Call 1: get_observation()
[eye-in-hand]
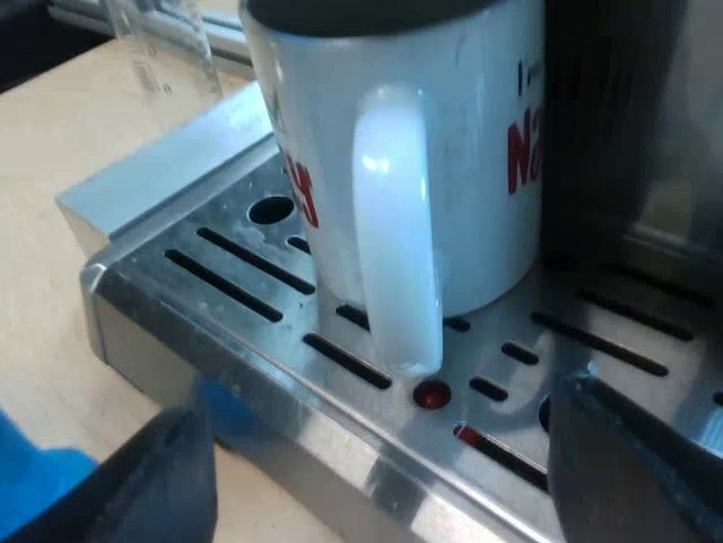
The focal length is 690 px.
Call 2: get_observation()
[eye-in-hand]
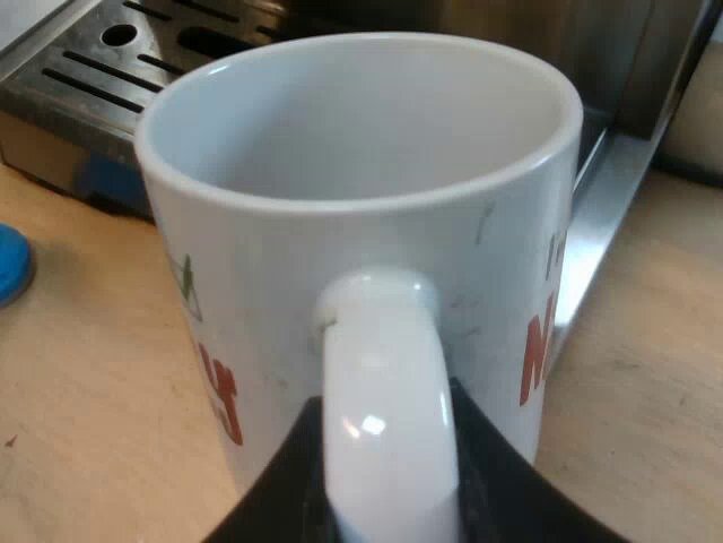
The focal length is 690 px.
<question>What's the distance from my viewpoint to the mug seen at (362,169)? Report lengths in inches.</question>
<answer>About 6.9 inches.</answer>
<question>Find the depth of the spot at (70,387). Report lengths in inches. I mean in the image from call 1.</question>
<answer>About 11.8 inches.</answer>
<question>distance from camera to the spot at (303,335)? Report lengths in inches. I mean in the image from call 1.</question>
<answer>About 8.8 inches.</answer>
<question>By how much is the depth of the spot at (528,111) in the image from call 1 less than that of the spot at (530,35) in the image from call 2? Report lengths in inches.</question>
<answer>4.8 inches.</answer>
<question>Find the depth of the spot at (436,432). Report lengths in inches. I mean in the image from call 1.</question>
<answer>About 7.4 inches.</answer>
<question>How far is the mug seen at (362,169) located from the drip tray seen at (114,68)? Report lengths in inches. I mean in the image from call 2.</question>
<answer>About 9.2 inches.</answer>
